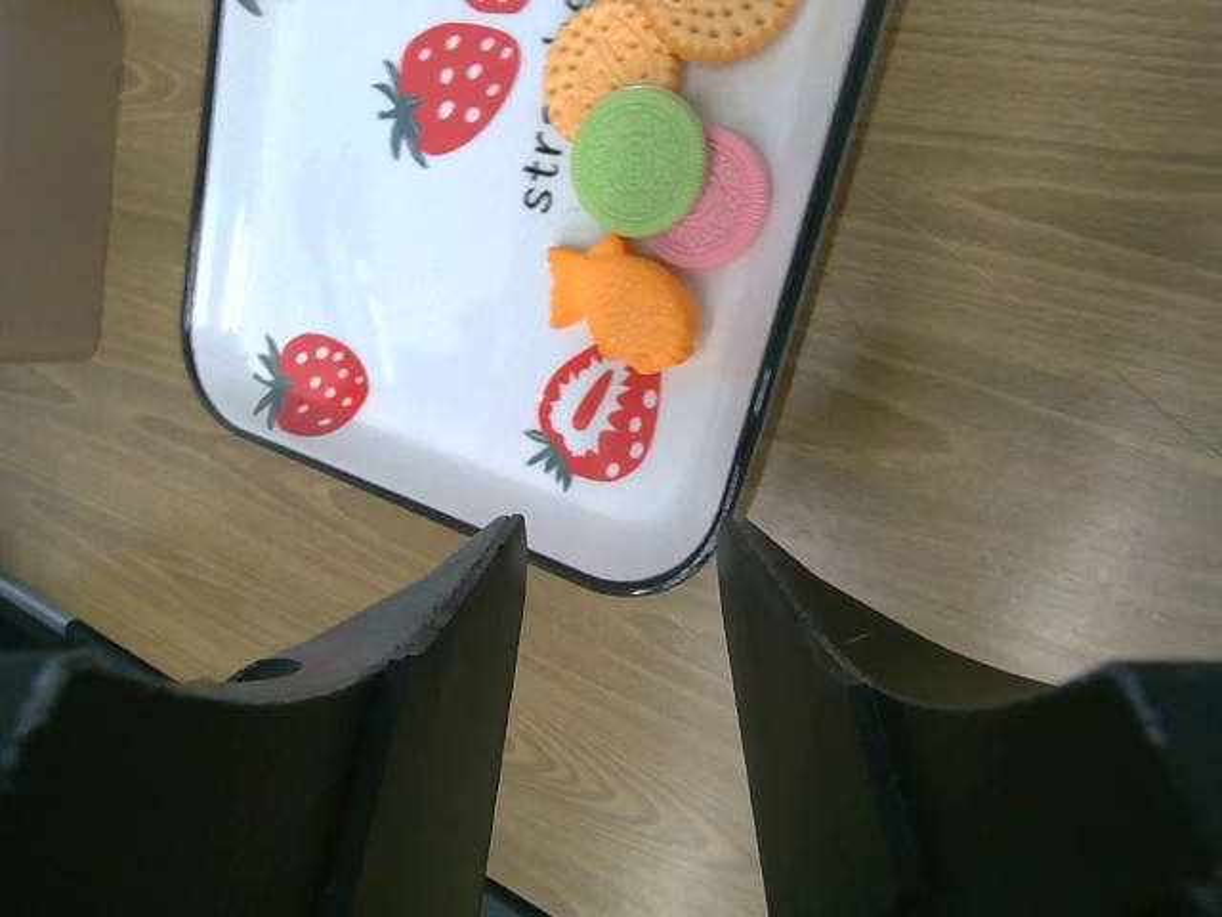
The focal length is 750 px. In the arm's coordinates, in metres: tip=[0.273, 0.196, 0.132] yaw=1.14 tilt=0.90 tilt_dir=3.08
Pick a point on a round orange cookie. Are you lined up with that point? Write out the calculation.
Round orange cookie: at (604, 52)
Going straight down, the gripper lands at: (746, 496)
Offset right in the image ≈ -0.044 m
Offset up in the image ≈ 0.144 m
Image right, in the arm's axes = (cos(yaw), sin(yaw)) = (cos(1.14), sin(1.14)) = (0.418, 0.909)
Image up, in the arm's axes = (-sin(yaw), cos(yaw)) = (-0.909, 0.418)
Move = offset right × image right + offset up × image up = -0.044 × (0.418, 0.909) + 0.144 × (-0.909, 0.418) = (-0.149, 0.020) m
New position = tip + move = (0.273, 0.196) + (-0.149, 0.020) = (0.124, 0.216) m
Length of the move = √((-0.149)² + 0.020²) = 0.150 m
Lined up (within 0.02 m)? 0.150 ≥ 0.02, so no
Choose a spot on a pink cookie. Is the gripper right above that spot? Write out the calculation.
Pink cookie: at (722, 224)
Going straight down, the gripper lands at: (746, 496)
Offset right in the image ≈ -0.007 m
Offset up in the image ≈ 0.087 m
Image right, in the arm's axes = (cos(yaw), sin(yaw)) = (cos(1.14), sin(1.14)) = (0.418, 0.909)
Image up, in the arm's axes = (-sin(yaw), cos(yaw)) = (-0.909, 0.418)
Move = offset right × image right + offset up × image up = -0.007 × (0.418, 0.909) + 0.087 × (-0.909, 0.418) = (-0.082, 0.030) m
New position = tip + move = (0.273, 0.196) + (-0.082, 0.030) = (0.191, 0.226) m
Length of the move = √((-0.082)² + 0.030²) = 0.087 m
Lined up (within 0.02 m)? 0.087 ≥ 0.02, so no
